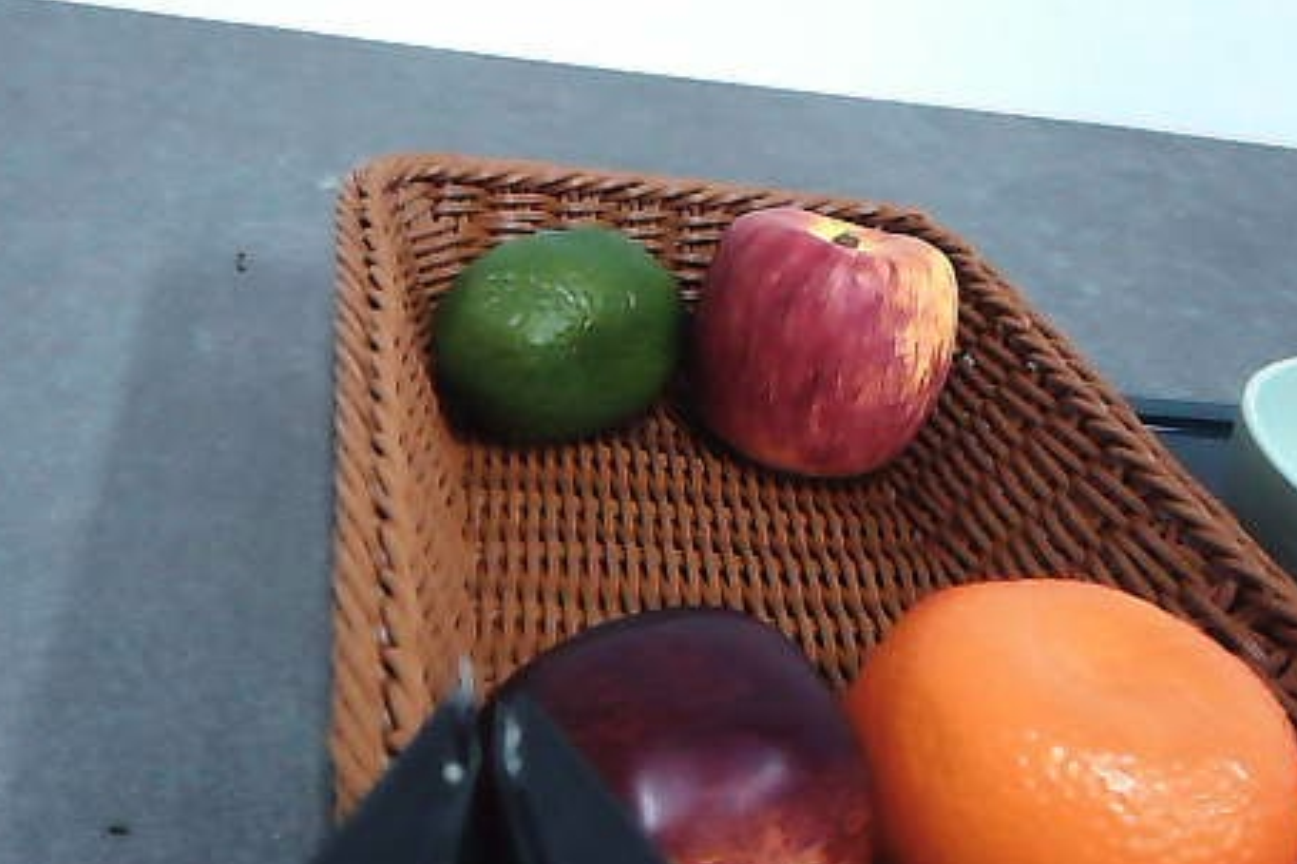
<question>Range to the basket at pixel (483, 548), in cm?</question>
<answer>32.5 cm.</answer>
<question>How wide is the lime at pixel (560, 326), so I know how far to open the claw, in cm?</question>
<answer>7.1 cm.</answer>
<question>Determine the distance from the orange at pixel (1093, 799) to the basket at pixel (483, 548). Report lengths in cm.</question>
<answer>15.6 cm.</answer>
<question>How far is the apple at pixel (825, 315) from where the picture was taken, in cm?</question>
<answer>33.4 cm.</answer>
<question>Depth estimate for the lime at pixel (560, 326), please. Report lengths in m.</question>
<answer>0.336 m.</answer>
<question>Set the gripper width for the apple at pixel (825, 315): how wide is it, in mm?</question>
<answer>68 mm.</answer>
